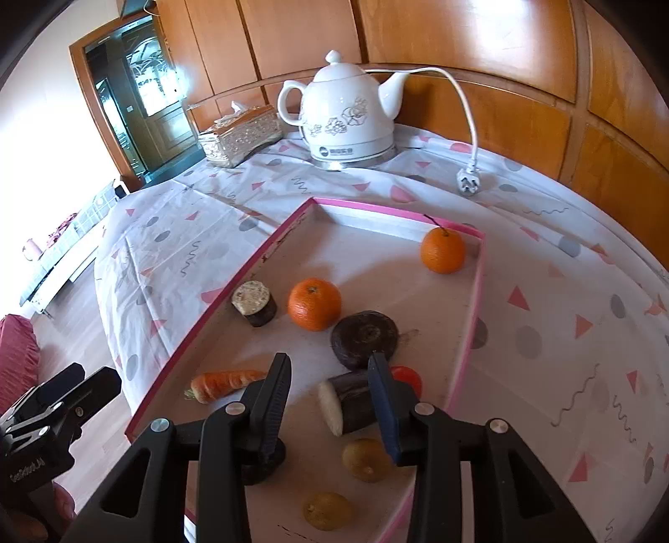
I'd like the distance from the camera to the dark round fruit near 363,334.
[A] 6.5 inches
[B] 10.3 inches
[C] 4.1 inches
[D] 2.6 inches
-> [A]
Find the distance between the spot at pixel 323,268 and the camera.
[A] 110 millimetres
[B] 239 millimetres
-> [B]
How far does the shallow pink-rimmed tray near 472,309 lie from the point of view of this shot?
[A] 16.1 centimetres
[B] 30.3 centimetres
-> [A]
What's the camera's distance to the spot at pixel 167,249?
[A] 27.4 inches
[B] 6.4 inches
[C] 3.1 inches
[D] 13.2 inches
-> [D]
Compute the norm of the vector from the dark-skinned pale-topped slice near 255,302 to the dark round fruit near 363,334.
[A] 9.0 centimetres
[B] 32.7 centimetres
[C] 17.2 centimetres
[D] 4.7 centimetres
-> [A]
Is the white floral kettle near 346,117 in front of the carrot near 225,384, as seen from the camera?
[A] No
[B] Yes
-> [A]
